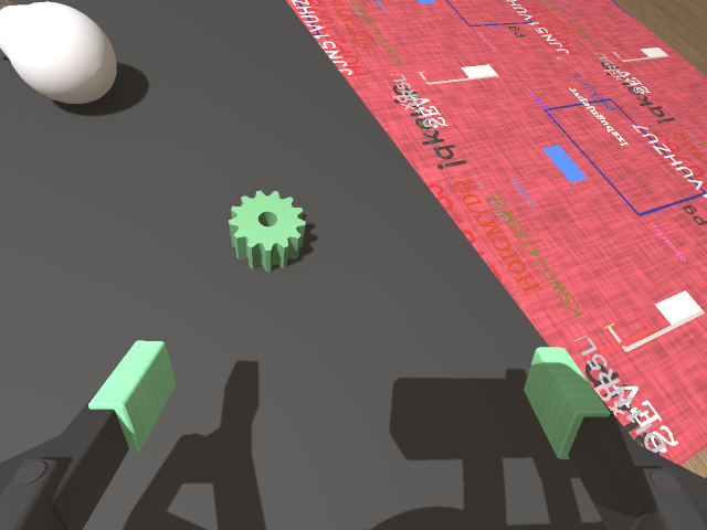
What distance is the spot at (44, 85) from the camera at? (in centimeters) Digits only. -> 19.7
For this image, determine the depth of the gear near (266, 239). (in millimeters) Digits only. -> 178
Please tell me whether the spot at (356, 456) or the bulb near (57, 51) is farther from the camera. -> bulb near (57, 51)
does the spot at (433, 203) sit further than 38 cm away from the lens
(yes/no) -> No
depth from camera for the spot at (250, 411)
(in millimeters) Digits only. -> 157
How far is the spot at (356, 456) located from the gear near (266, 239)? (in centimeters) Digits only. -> 9.8
